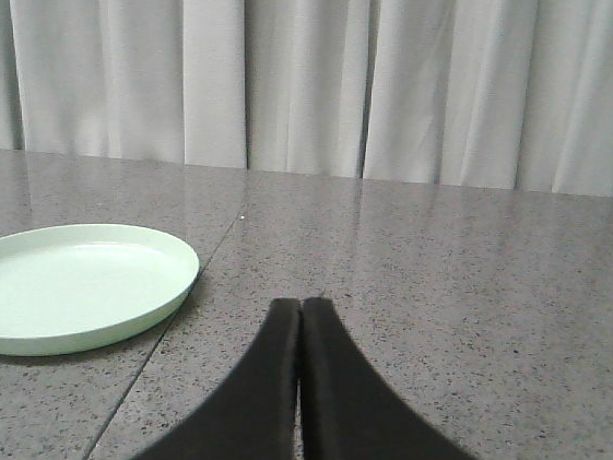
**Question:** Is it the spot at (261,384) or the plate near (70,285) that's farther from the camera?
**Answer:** the plate near (70,285)

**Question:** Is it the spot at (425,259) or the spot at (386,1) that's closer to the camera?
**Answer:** the spot at (425,259)

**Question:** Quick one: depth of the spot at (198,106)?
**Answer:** 75.9 cm

